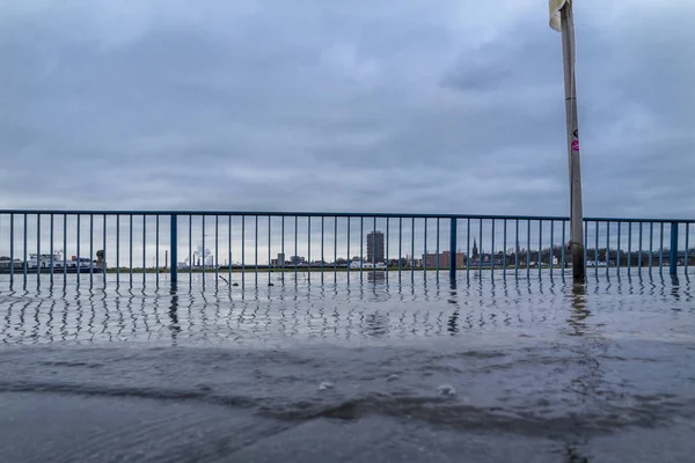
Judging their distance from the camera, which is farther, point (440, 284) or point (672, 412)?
point (440, 284)

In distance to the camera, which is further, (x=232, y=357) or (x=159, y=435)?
(x=232, y=357)

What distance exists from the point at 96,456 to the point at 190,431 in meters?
0.20

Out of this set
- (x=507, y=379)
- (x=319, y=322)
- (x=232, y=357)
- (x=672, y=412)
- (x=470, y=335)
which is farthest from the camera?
(x=319, y=322)

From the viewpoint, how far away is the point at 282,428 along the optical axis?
1.19 m

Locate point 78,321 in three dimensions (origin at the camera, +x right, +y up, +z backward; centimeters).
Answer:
(-160, -53, -308)

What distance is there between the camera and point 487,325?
2744 millimetres

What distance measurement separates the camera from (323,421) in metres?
1.23

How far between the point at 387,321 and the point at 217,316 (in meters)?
1.11

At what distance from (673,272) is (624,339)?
336 inches

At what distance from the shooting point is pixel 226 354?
2.02 metres

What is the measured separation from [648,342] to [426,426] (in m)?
1.50

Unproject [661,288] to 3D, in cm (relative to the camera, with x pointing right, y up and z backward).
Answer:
(346, -63, -569)

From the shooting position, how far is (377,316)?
3242mm

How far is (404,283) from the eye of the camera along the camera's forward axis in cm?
708

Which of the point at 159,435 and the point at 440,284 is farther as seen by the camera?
the point at 440,284

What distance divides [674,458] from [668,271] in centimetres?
1050

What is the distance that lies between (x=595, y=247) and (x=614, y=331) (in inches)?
277

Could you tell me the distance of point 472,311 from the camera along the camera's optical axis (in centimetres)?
342

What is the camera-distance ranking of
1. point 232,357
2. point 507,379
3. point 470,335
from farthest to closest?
point 470,335
point 232,357
point 507,379

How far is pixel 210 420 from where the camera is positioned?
1.25 metres

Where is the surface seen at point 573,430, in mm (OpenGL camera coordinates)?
(514, -451, -1174)

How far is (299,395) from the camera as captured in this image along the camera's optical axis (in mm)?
1439
